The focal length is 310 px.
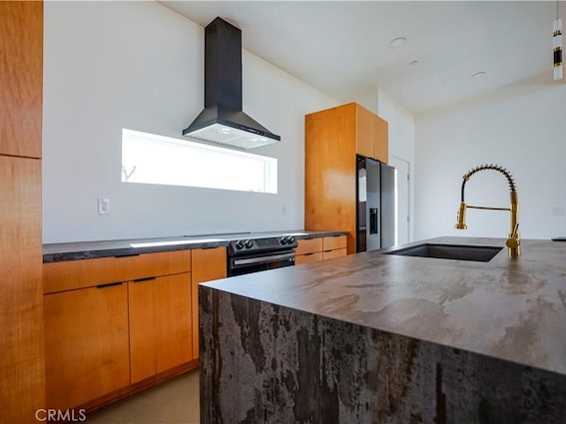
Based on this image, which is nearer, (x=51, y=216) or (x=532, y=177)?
(x=51, y=216)

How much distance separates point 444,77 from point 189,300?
433 cm

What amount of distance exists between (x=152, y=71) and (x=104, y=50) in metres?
0.37

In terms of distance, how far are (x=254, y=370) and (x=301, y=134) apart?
364 centimetres

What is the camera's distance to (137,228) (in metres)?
2.35

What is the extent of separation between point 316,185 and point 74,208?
2.68 m

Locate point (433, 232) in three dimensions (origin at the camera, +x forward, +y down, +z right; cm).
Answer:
(554, 36, 262)

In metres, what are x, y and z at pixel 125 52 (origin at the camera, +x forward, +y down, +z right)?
(2.33, -1.21, -1.20)

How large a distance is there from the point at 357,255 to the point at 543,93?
16.2 ft

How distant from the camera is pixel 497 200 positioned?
497cm

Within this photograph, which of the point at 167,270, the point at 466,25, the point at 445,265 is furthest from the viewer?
the point at 466,25

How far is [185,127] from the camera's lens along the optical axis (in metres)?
2.70

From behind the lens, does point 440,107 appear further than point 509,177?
Yes

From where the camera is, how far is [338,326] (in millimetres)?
565

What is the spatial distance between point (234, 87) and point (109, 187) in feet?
4.63

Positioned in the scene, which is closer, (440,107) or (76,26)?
(76,26)

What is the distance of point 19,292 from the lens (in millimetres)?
1260

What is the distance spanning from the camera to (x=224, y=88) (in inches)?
109

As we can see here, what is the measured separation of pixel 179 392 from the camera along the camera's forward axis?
186cm

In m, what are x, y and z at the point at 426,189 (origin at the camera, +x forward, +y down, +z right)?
(5.63, -0.41, 2.53)

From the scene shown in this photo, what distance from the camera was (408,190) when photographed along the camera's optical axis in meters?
5.64

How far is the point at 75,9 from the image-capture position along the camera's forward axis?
2.04 m

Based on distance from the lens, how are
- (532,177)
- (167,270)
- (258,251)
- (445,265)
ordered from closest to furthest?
1. (445,265)
2. (167,270)
3. (258,251)
4. (532,177)
